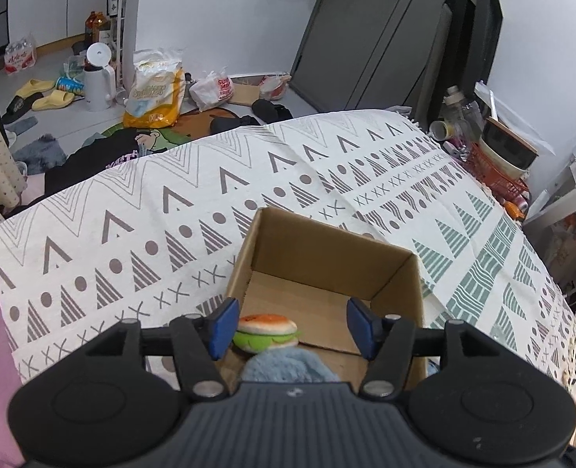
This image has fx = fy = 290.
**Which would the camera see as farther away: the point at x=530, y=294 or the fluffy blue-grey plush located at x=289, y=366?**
point at x=530, y=294

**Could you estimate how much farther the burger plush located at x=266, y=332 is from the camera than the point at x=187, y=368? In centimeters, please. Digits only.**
15.6

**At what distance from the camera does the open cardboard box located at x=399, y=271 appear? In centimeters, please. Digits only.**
27.5

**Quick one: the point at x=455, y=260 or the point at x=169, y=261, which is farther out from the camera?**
point at x=455, y=260

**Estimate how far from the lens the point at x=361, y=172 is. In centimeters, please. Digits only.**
47.3

